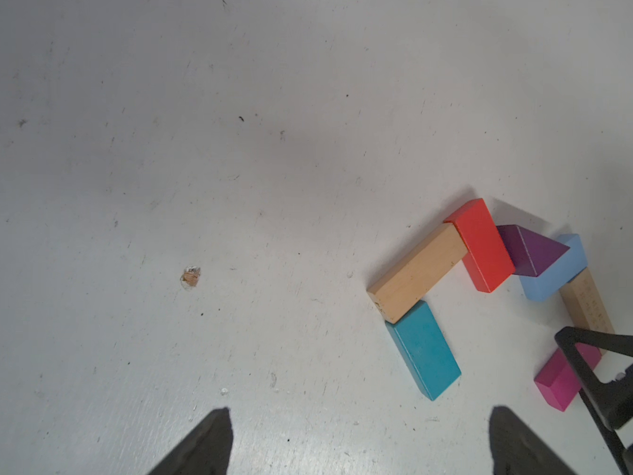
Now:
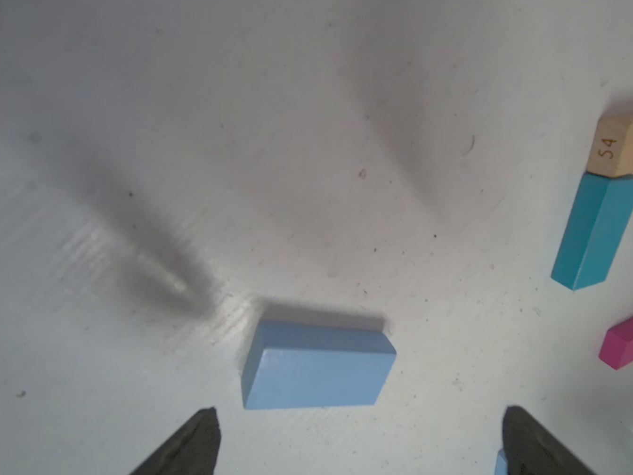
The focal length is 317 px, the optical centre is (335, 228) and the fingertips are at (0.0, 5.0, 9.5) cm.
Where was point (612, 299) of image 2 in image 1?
[507, 366]
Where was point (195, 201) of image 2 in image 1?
out of view
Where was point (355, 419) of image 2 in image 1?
out of view
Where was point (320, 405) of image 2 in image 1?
out of view
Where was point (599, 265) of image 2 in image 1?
[445, 369]
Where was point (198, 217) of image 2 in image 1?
out of view
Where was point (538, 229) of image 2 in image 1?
[376, 376]
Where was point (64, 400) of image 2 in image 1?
out of view
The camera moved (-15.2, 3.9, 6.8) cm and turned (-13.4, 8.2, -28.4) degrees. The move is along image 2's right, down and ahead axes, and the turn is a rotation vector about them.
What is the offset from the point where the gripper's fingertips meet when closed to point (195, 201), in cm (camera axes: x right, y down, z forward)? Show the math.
Match in image 1: out of view, so can't triangulate
Depth ≈ 10.1 cm
Right of the camera = (x − centre x) × depth ÷ focal length = (195 − 335) × 10.1 ÷ 317 = -4.5 cm
Down from the camera = (y − centre y) × depth ÷ focal length = (201 − 228) × 10.1 ÷ 317 = -0.9 cm
From the fingertips = (right, down, depth) − fingertips = (-4.5, -0.9, 10.1) − (0.0, 5.0, 9.5) = (-4.5, -5.9, 0.6) cm
Would closing now pinch that exact spot? no
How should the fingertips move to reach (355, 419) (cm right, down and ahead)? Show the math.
Match in image 1: out of view, so can't triangulate
Depth ≈ 17.7 cm
Right of the camera ≈ 1.1 cm
Down from the camera ≈ 10.0 cm
From the fingertips = (right, down, depth) − fingertips = (1.1, 10.0, 17.7) − (0.0, 5.0, 9.5) = (1.1, 5.0, 8.2) cm
Would closing now pinch that exact spot? no
